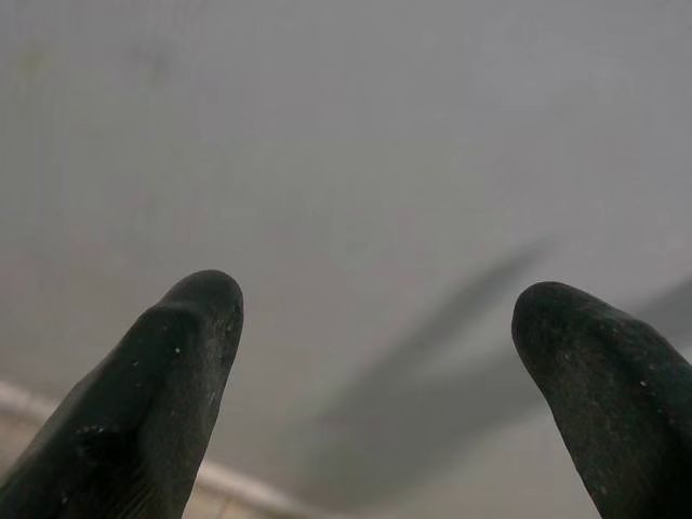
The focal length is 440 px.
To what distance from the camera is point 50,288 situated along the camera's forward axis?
358mm

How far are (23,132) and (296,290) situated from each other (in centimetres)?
18.1

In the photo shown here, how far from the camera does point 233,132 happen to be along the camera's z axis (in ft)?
0.71

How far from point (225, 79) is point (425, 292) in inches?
6.12

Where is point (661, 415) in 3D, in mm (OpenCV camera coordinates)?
(43, 22, 60)

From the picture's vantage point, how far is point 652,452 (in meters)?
0.06

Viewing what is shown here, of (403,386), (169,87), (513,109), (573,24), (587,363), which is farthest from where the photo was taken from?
(403,386)

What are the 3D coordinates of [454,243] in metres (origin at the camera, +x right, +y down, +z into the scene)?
(0.055, -0.008, 0.228)

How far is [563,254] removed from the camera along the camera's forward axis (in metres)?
0.22

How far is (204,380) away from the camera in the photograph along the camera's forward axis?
0.08 meters

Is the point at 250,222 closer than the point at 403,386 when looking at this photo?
Yes

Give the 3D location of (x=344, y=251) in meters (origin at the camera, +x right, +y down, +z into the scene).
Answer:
(-0.003, -0.004, 0.252)

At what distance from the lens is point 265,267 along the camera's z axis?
10.90 inches

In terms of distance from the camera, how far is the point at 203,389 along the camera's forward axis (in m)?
0.08

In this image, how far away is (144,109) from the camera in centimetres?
21.9

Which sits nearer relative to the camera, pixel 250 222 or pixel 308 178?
pixel 308 178

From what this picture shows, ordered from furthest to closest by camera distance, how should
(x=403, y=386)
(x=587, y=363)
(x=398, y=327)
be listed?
(x=403, y=386) → (x=398, y=327) → (x=587, y=363)

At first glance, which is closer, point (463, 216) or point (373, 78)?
point (373, 78)

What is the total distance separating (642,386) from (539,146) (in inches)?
5.52

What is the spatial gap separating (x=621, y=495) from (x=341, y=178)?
0.577 feet

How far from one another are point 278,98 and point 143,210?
12.6 cm

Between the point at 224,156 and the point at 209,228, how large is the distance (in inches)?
2.19

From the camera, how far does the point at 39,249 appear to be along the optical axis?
323 millimetres
